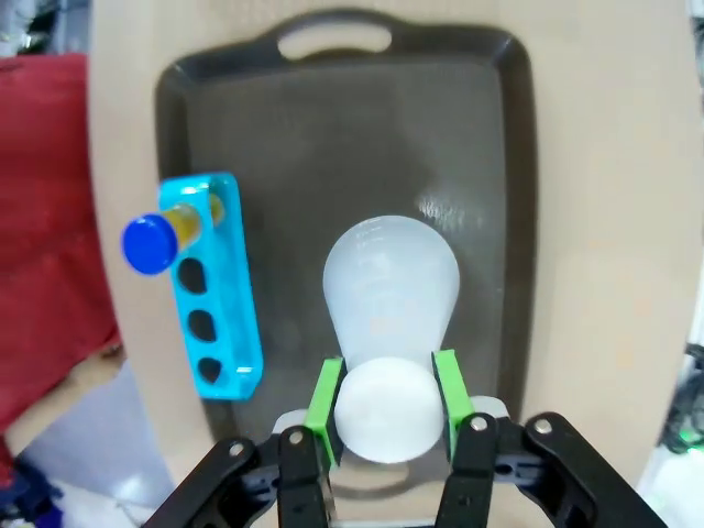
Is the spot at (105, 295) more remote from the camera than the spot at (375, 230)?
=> yes
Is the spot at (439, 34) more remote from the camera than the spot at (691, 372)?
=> no
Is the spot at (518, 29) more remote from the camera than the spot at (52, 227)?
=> no
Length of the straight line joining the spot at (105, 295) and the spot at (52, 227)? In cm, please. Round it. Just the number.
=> 11
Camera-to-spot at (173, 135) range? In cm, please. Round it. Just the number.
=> 28
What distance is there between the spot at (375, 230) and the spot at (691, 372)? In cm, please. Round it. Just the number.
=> 63
